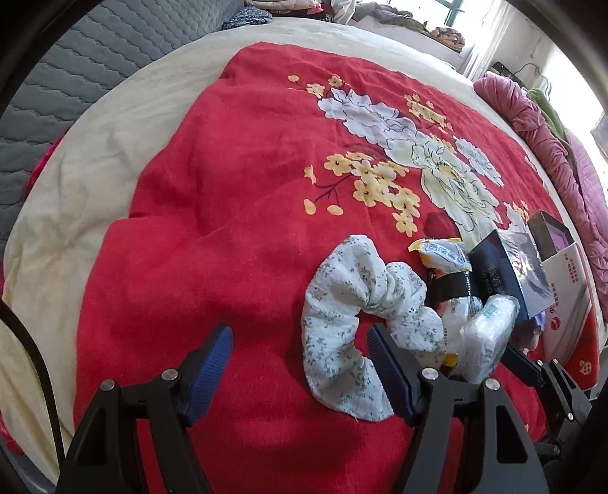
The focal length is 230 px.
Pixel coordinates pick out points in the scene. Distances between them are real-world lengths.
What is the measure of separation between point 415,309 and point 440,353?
0.03 meters

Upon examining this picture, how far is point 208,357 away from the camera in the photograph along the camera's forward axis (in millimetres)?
85

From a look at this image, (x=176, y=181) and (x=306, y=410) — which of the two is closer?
(x=306, y=410)

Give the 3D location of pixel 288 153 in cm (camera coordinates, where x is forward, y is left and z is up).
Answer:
(18.4, 1.2, 9.6)

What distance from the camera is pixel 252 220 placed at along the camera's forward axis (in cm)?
14.8

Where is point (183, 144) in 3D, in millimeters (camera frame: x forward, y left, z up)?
(160, 101, 103)

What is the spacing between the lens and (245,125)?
0.19 m

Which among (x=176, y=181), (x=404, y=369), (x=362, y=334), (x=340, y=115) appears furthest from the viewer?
(x=340, y=115)

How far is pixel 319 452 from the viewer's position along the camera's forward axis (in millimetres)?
103

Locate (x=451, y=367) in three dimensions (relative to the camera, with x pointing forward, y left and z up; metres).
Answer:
(0.116, -0.095, -0.065)

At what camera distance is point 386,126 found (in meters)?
0.26

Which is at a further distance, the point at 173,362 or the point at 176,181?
the point at 176,181

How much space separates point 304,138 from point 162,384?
22.4 cm

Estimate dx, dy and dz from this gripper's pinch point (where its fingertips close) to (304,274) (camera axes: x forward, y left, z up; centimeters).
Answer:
(0.6, -0.2, 2.9)

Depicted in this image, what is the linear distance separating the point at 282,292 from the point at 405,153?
23.1cm

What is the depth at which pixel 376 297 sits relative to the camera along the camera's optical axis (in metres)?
0.12

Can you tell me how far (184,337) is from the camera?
0.367 ft

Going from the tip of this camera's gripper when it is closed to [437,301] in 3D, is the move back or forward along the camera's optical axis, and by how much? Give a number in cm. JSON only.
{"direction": "forward", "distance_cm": 2.0}

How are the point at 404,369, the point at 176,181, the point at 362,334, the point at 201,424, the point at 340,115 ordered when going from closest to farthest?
the point at 404,369, the point at 201,424, the point at 362,334, the point at 176,181, the point at 340,115

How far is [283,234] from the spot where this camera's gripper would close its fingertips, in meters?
0.06

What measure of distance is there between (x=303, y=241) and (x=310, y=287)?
41 millimetres

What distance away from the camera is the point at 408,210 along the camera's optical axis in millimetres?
189

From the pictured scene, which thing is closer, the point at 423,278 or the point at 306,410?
the point at 306,410

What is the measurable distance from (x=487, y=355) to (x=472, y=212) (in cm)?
18.5

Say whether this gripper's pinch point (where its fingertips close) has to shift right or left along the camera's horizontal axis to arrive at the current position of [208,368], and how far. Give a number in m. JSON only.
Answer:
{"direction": "left", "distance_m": 0.037}

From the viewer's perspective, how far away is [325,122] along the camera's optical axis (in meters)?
0.24

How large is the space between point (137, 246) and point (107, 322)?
5.3cm
